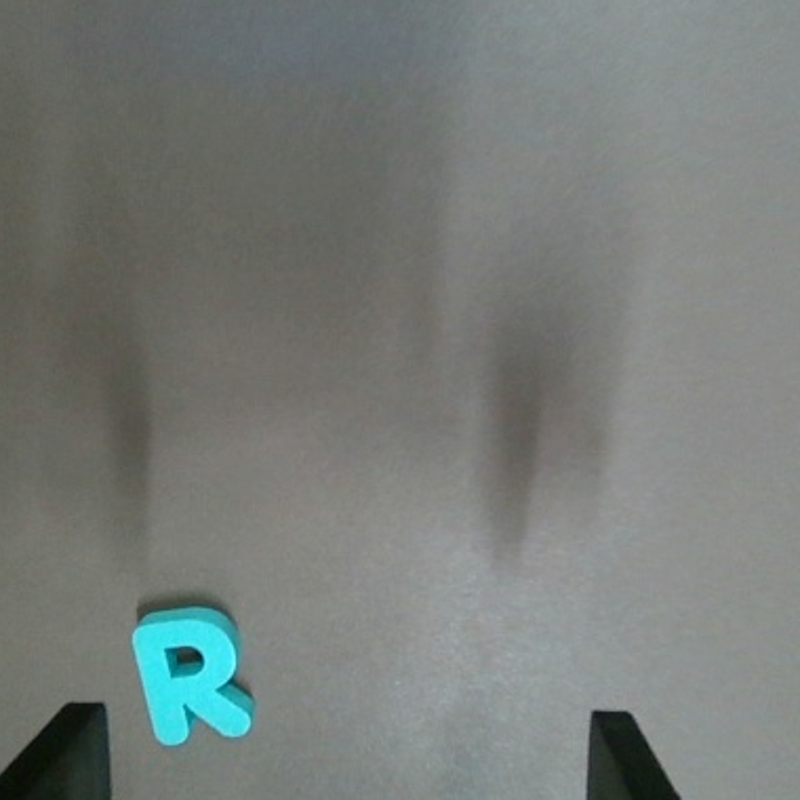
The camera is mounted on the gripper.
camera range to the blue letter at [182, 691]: 20.6 cm
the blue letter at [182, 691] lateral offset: Left 4.5 cm
